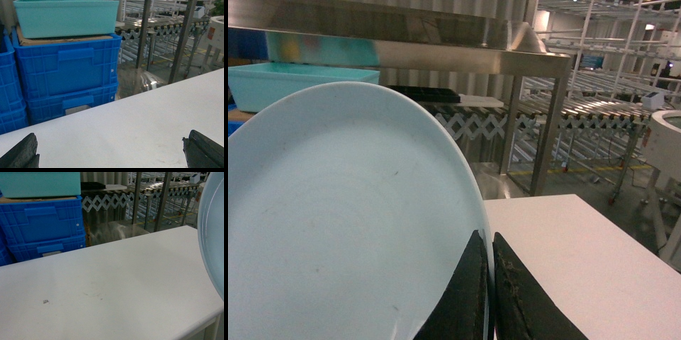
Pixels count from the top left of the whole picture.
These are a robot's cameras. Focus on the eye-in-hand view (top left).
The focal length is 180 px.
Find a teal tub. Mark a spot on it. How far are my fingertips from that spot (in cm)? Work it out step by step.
Where the fingertips would meet: pixel (112, 139), depth ≈ 10.0 cm
Teal tub: pixel (66, 15), depth ≈ 53.1 cm
Forward = object depth - fingertip depth = 53.1 - 10.0 = 43.1 cm
Right of the fingertips ≈ -9.8 cm
Down from the fingertips ≈ -27.1 cm
Straight-line distance = √(forward² + right² + down²) = √(43.1² + (-9.8)² + (-27.1)²) = 51.8 cm
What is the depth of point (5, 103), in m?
0.462
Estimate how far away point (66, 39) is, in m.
0.559
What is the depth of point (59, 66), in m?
0.516
